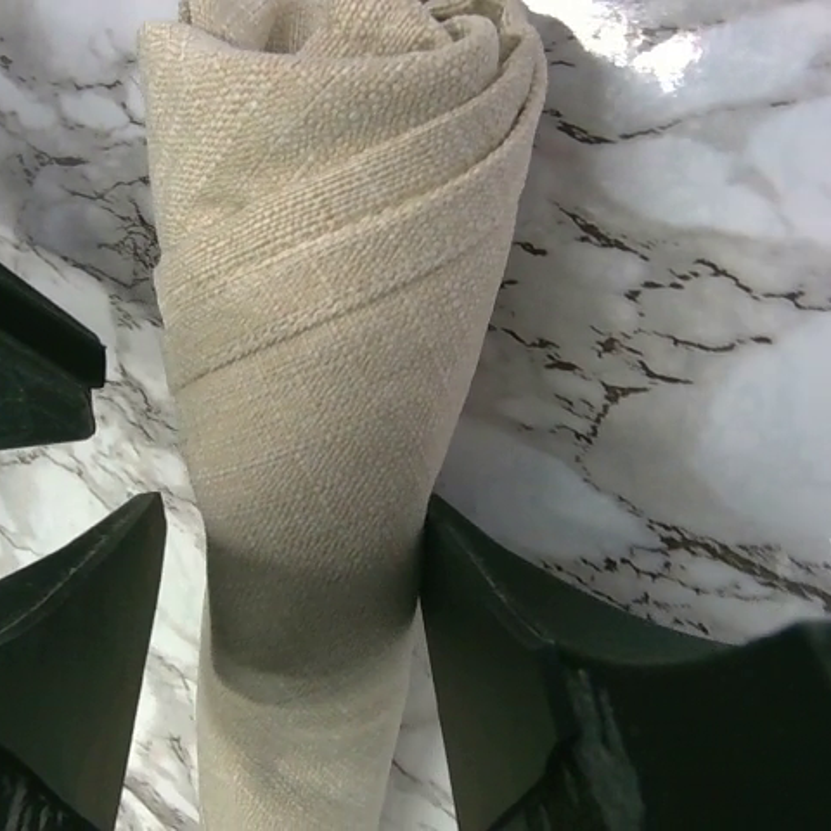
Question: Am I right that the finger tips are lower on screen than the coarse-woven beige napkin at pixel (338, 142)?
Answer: Yes.

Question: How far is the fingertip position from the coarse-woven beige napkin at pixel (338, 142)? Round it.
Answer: The distance separating the coarse-woven beige napkin at pixel (338, 142) from the fingertips is 0.08 m.

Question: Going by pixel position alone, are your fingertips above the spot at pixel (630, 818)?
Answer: Yes.

